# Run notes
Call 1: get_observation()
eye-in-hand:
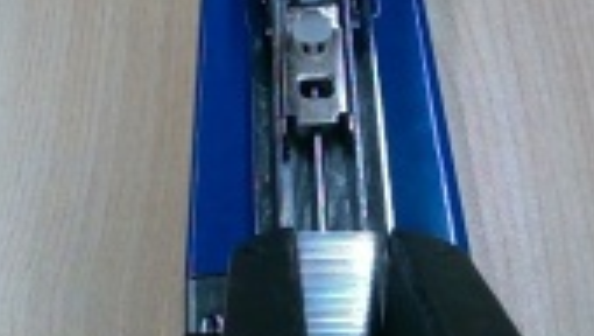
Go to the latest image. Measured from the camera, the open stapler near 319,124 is 140 mm away.
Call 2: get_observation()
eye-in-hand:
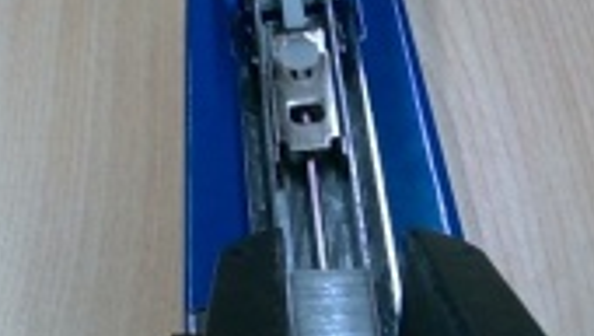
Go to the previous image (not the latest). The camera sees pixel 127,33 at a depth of 185 mm.
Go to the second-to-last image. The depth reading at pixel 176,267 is 162 mm.
